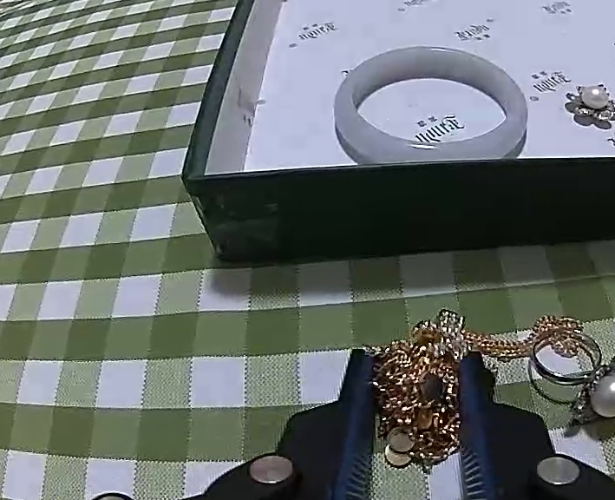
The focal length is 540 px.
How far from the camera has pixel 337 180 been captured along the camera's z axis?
0.13 meters

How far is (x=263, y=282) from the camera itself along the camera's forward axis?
155mm

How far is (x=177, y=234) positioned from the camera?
172 mm

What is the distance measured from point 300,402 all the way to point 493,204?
0.07 metres

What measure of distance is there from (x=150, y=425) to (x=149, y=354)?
0.070ft

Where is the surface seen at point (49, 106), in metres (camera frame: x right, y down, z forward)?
(-0.130, -0.068, 0.236)

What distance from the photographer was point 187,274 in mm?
161

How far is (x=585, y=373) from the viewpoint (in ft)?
0.40

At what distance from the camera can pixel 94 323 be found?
0.15 meters

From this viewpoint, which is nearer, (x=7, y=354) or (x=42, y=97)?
(x=7, y=354)

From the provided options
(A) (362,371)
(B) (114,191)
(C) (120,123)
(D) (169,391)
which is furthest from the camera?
(C) (120,123)

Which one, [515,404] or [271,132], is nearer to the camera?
[515,404]

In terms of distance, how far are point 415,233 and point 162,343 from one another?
0.256 ft

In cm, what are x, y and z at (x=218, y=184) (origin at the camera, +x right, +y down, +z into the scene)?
(-2.3, -1.6, 13.4)

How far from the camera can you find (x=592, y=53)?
0.21 m

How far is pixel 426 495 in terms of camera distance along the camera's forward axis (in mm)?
112

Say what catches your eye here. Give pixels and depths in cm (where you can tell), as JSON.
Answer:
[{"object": "green tray", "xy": [505, 216], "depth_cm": 14.0}, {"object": "pearl ring", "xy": [596, 385]}, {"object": "small pearl flower pin", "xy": [593, 103], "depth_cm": 18.0}, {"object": "pale bangle", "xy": [428, 103]}]

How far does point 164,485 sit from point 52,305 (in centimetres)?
7.3
